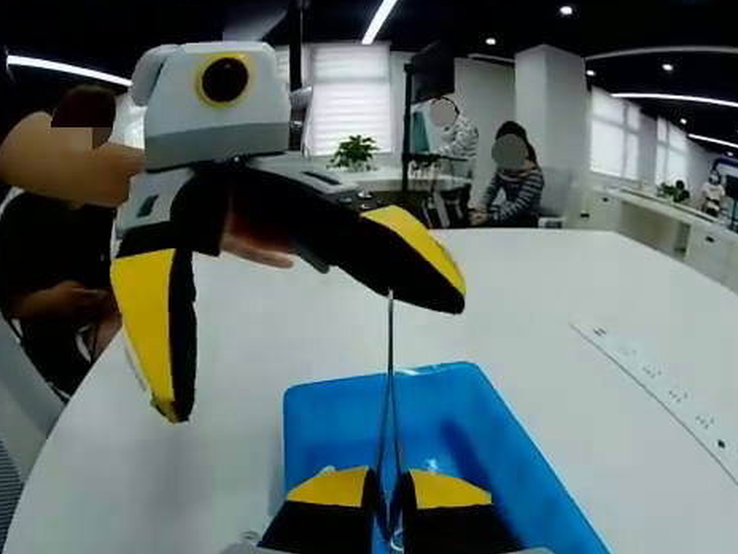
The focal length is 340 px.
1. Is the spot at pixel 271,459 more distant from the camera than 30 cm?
No
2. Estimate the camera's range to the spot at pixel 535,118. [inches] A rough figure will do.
134 in
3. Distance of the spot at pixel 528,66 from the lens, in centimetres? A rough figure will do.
328 cm
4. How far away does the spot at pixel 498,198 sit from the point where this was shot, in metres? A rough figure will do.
2.11 m
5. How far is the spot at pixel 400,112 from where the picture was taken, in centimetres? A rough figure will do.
406 cm
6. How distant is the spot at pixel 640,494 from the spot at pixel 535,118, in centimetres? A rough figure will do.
431 cm
